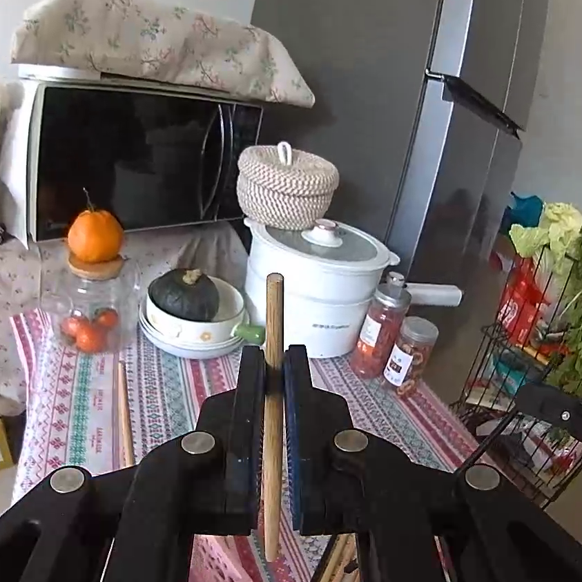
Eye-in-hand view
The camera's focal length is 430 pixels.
If a pan meant to centre the squash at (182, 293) went the wrong way, which edge of the view would the squash drift toward, right or left? left
With the camera held level facing south, which way from centre lies the squash, east or west? east
